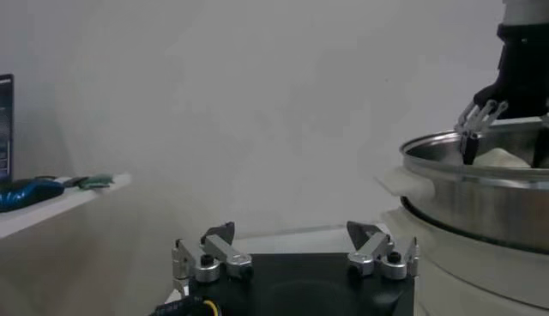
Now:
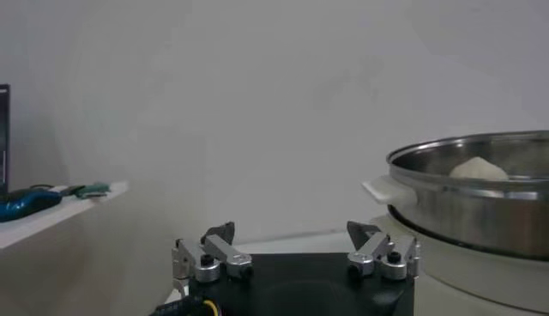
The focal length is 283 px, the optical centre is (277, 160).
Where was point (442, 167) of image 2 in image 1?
[460, 157]
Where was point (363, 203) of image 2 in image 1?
[372, 196]
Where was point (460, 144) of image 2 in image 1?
[479, 135]
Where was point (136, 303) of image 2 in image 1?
[142, 296]
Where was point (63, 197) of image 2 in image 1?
[66, 188]
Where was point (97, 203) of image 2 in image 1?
[100, 194]
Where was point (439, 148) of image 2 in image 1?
[457, 139]
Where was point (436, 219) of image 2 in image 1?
[454, 212]
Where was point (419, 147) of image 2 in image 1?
[435, 138]
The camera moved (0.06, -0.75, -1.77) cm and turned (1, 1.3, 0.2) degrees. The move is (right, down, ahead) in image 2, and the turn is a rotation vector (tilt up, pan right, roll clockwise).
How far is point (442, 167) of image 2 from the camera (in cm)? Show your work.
Match in image 1: (460, 157)
Lens distortion: small
With the camera's turn undone = (460, 157) rotated by (-1, -1.3, -0.2) degrees = (451, 161)
Disparity in x = 451 − 442 = 9 px, too small to triangulate
Depth by eye ≈ 47.9 cm
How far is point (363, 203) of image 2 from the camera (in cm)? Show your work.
Match in image 1: (372, 196)
Lens distortion: small
With the camera's turn undone = (372, 196) rotated by (-1, -1.3, -0.2) degrees = (365, 200)
Disparity in y = 200 − 203 = -3 px, too small to triangulate
Depth by eye ≈ 68.9 cm
